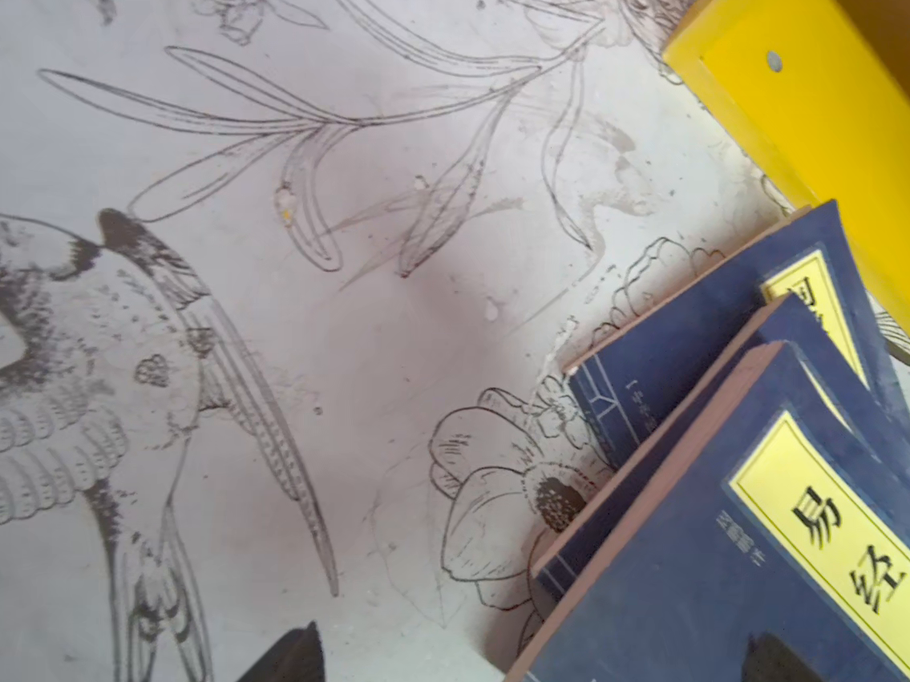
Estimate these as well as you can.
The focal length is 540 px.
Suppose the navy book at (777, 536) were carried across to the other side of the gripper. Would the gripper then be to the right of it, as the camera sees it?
yes
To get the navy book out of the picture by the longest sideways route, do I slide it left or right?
left
